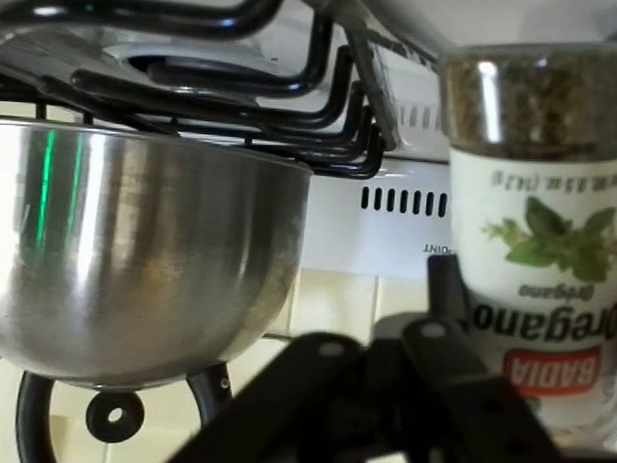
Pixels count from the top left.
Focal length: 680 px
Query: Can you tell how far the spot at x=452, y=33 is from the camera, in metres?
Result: ~0.216 m.
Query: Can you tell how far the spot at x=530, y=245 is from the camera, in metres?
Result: ~0.129 m.
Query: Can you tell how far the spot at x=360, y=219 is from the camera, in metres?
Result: ~0.578 m.
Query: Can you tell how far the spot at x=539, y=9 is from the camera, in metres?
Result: ~0.181 m.
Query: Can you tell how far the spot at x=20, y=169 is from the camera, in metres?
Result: ~0.336 m.
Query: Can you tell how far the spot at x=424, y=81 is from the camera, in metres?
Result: ~0.297 m.
